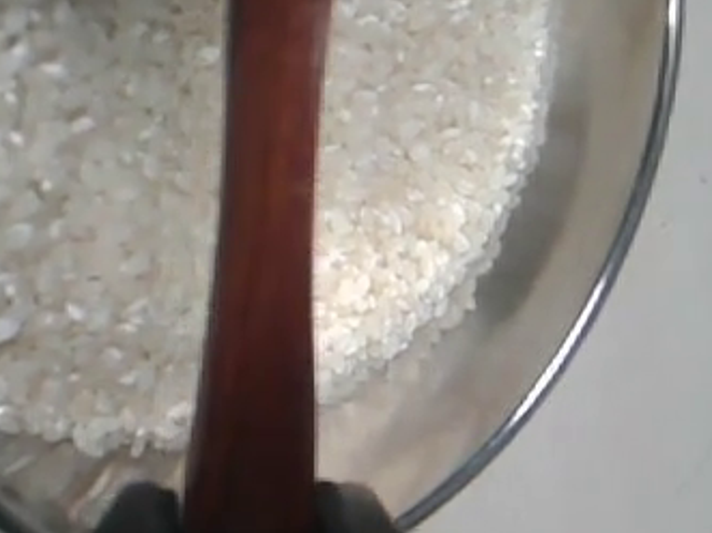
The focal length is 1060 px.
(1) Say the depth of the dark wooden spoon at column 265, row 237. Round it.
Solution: Approx. 10 centimetres
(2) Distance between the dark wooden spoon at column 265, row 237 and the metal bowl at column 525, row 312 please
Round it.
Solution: Approx. 10 centimetres
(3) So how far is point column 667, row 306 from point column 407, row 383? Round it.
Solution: Approx. 17 centimetres
